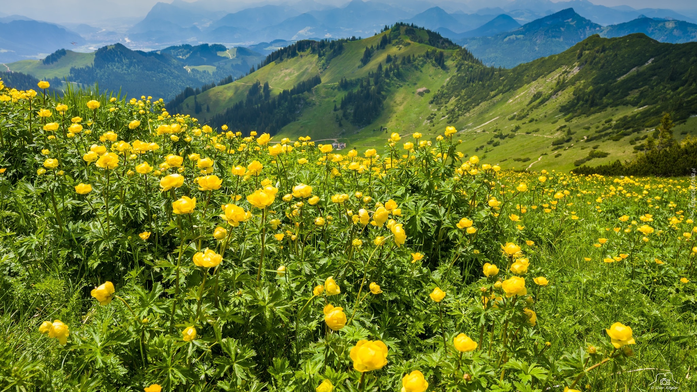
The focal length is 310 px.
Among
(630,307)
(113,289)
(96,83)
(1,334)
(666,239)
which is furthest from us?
(96,83)

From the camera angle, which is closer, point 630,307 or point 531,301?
point 531,301

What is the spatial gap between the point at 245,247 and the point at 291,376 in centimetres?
120

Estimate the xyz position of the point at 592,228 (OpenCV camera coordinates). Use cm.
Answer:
(491, 65, 619)

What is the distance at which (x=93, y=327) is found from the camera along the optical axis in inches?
88.7

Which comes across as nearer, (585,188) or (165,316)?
(165,316)

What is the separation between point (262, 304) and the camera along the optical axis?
239cm

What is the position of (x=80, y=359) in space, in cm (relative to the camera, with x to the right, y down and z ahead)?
(-188, 115, 215)

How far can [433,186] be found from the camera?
4594 millimetres

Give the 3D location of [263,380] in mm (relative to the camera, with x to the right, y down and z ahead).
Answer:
(-716, 1554, 2578)

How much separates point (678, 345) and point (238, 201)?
202 inches

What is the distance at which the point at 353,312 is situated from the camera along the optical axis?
7.38 feet

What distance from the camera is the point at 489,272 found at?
232 centimetres

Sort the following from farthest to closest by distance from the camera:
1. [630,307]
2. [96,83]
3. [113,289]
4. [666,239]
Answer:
[96,83], [666,239], [630,307], [113,289]

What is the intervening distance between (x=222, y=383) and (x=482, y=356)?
1770 mm

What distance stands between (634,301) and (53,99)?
10754 mm

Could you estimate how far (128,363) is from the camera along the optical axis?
7.88 feet

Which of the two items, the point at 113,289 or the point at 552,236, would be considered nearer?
the point at 113,289

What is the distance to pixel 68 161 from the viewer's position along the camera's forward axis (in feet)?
15.4

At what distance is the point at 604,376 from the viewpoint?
2646 millimetres

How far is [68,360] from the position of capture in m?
2.38

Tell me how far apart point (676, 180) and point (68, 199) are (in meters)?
26.9

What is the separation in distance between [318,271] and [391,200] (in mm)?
981
